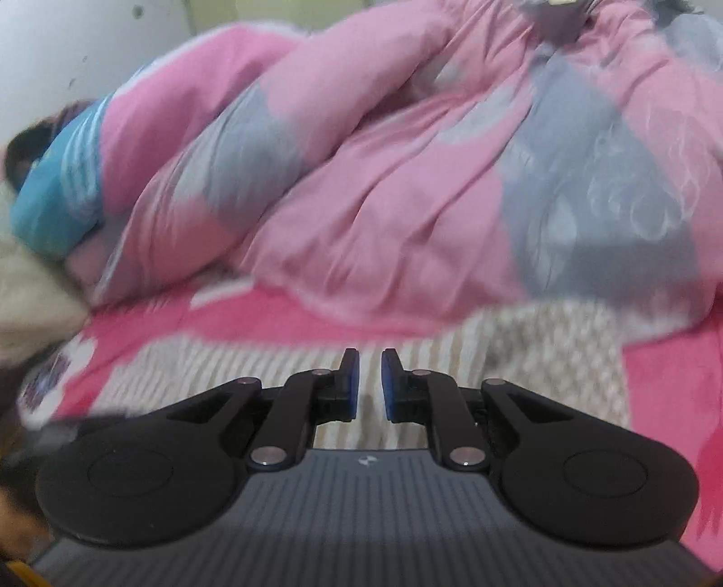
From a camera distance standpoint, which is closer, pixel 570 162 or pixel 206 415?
pixel 206 415

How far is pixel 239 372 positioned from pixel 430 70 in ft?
1.431

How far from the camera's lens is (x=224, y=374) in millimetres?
226

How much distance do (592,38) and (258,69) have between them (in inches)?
17.55

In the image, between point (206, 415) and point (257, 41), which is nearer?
point (206, 415)

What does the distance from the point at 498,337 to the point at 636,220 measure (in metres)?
0.127

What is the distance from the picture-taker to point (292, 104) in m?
0.353

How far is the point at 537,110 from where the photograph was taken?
0.262m

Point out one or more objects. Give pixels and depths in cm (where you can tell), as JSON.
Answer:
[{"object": "blurred sweater", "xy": [542, 342], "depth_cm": 17.6}, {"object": "beige pillow", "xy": [27, 297]}, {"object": "blue cloth", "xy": [59, 180]}, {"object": "bed", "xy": [406, 203], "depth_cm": 27.8}]

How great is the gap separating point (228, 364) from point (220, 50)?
0.440 metres

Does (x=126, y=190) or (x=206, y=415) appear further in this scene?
(x=126, y=190)

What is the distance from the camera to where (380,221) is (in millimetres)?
289

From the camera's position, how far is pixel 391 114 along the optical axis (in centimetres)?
38.1

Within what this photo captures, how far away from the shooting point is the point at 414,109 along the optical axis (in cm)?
36.9

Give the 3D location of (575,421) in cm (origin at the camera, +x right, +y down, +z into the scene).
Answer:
(4.7, 3.2, 6.0)

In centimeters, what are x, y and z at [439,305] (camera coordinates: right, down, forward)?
(5.6, 2.1, 25.7)

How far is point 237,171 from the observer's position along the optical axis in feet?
1.187

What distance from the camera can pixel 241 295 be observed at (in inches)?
15.47
